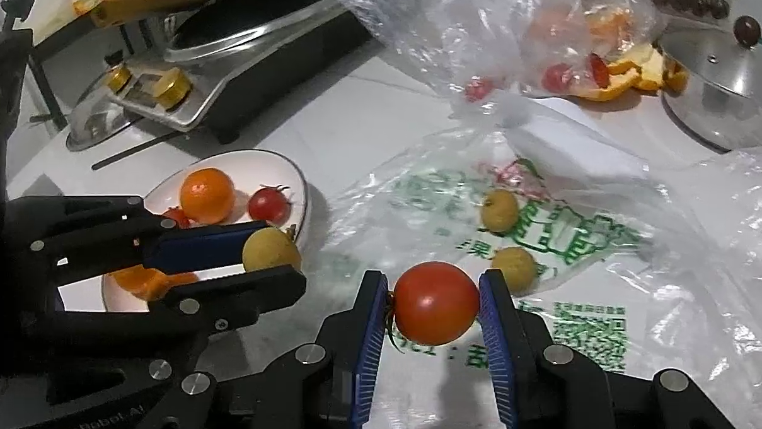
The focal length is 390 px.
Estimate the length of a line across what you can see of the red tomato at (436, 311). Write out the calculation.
Actual size ≈ 2.7 cm
Opposite edges: (436, 261), (436, 346)
Apparent size = 346 - 261 = 85 px
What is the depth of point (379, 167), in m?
0.282
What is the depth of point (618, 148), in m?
0.204
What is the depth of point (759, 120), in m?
0.228
